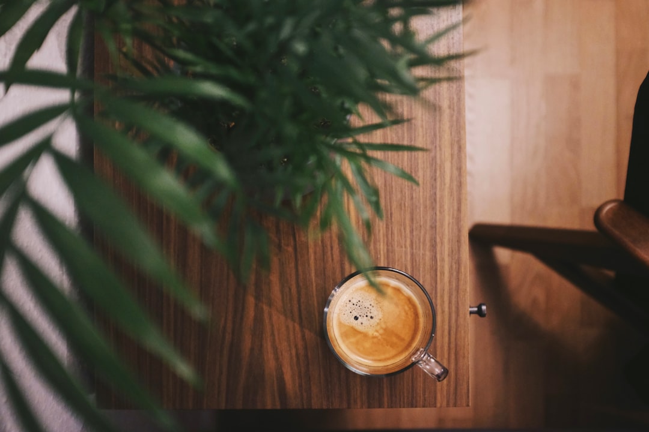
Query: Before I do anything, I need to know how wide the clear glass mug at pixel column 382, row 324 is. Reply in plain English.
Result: I'd say 83 mm.
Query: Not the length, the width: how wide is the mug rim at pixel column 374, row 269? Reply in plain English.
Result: Close to 84 mm.
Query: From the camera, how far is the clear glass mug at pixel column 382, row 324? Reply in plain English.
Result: Around 428 mm.
